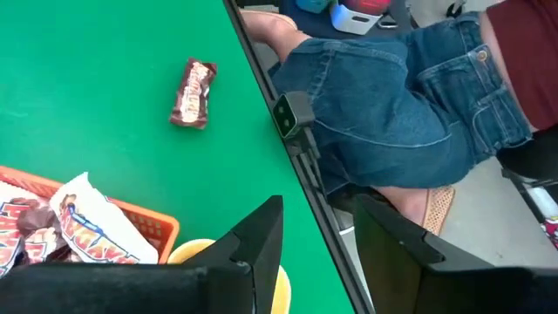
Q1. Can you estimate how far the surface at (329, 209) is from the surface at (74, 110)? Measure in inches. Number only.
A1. 12.0

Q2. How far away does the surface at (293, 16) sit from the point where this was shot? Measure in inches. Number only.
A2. 33.7

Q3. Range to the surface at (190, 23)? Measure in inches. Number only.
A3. 15.3

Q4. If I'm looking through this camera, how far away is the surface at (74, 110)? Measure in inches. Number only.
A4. 11.8

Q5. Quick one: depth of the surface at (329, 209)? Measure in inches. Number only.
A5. 13.5

